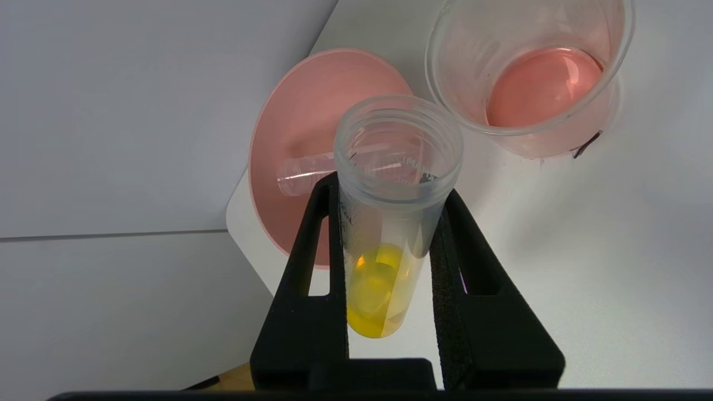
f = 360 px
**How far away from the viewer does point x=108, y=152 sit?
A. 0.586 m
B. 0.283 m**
B

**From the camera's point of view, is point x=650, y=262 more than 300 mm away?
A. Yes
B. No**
B

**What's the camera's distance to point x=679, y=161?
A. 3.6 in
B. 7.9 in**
B

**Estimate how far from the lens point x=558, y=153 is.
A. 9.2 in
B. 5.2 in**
A

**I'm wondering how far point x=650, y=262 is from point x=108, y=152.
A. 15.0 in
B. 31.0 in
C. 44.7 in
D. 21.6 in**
A

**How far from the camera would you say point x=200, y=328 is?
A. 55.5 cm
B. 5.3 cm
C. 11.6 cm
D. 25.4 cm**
A

